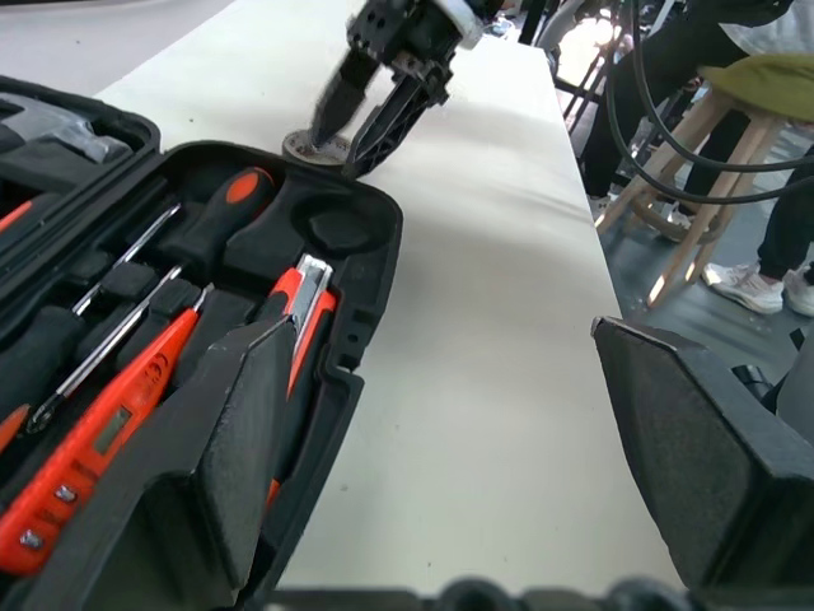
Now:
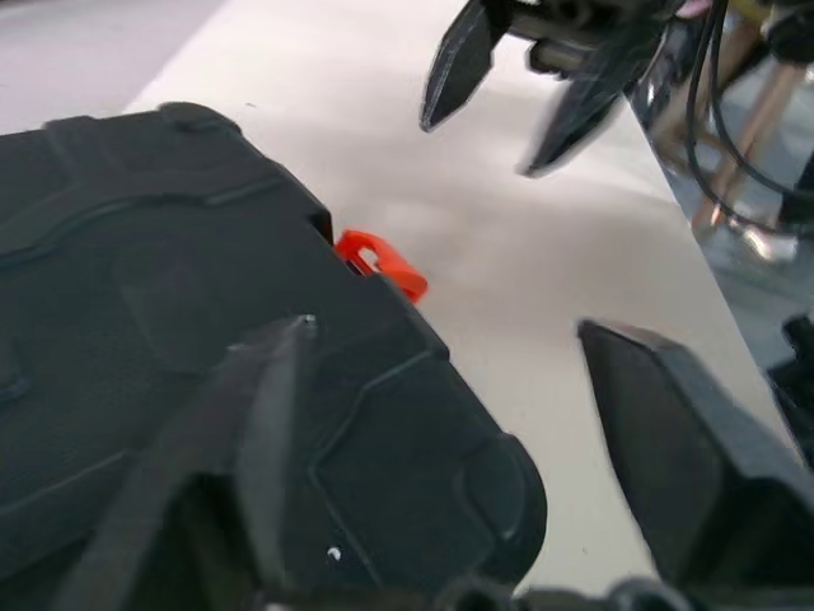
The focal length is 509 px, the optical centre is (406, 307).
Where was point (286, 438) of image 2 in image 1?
on the gripper
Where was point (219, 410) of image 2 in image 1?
on the gripper
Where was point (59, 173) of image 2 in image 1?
out of view
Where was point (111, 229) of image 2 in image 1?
out of view
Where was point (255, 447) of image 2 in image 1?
on the gripper
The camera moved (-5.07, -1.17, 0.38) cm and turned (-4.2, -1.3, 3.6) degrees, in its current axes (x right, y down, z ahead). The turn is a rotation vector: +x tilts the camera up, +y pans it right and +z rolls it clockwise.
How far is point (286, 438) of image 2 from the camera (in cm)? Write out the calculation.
Match in image 1: it moves with the camera, so can't triangulate
Depth by eye ≈ 8.0 cm
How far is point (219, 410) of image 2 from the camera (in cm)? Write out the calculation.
Match in image 1: it moves with the camera, so can't triangulate
Depth by eye ≈ 6.8 cm
